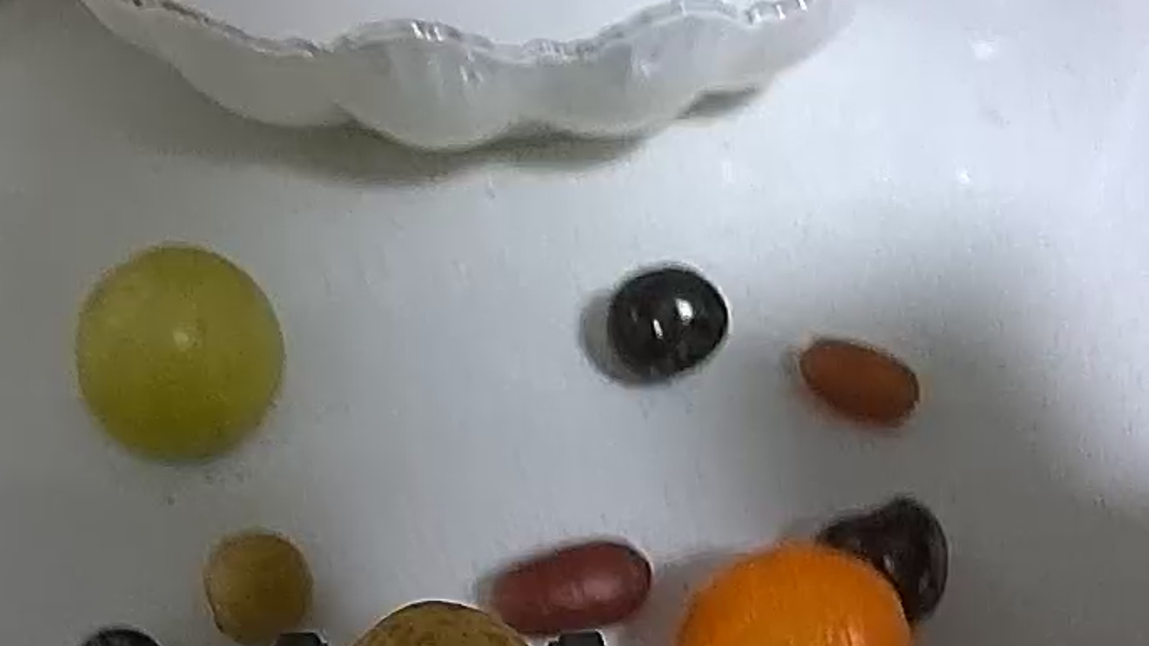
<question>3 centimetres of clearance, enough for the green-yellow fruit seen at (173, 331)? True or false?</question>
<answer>False</answer>
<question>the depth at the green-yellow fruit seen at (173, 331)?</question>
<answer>Approximately 21.2 centimetres</answer>
